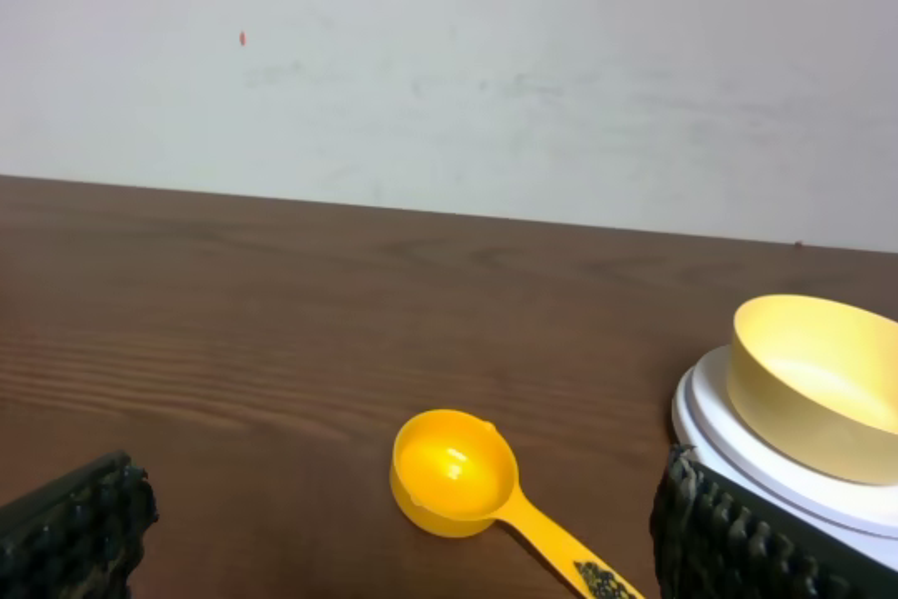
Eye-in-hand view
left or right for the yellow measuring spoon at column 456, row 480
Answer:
right
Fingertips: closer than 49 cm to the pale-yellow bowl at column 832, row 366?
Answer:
yep
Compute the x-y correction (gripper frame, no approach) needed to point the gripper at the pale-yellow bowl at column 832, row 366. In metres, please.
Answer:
right 0.255 m / down 0.105 m
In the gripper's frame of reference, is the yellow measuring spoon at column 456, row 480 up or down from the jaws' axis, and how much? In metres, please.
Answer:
down 0.141 m
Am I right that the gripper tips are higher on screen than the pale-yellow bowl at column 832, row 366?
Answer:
nope
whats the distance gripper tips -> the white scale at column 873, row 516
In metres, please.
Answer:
0.287 m
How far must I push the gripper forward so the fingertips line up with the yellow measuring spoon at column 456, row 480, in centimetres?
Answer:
14.6 cm
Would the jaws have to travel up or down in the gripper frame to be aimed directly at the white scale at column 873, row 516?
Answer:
down
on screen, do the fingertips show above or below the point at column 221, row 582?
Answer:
above
